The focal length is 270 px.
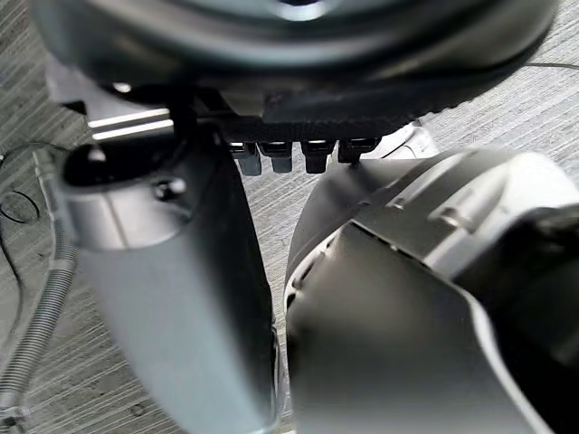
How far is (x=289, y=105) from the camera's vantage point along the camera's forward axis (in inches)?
2.27

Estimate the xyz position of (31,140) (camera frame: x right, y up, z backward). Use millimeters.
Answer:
(-684, 212, -710)

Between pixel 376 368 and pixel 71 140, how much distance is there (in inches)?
35.35

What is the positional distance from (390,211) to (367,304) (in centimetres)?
3.8

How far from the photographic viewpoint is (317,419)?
2.53 inches

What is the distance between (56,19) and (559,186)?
0.110 metres

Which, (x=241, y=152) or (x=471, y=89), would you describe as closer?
(x=471, y=89)

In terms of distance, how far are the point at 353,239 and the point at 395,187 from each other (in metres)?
0.029

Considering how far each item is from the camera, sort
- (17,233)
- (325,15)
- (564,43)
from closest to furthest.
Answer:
(325,15) < (564,43) < (17,233)

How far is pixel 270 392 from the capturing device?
79mm

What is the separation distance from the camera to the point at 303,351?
0.070 metres

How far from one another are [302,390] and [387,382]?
0.065 feet

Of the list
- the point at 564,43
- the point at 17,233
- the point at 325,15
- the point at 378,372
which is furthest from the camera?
the point at 17,233

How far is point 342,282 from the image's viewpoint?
0.086 metres

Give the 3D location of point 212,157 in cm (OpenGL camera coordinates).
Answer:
(-1.8, 1.4, -5.9)

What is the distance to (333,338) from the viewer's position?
0.238 ft

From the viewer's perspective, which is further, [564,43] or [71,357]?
[71,357]

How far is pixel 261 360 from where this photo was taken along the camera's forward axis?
0.252 feet

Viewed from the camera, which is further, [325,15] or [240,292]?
[240,292]

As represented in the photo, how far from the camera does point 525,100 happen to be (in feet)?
1.896

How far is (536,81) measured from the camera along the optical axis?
56.8cm

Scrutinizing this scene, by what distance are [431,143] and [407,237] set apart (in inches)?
24.53

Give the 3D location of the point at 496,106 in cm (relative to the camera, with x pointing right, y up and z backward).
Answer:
(43.0, 24.7, -58.7)
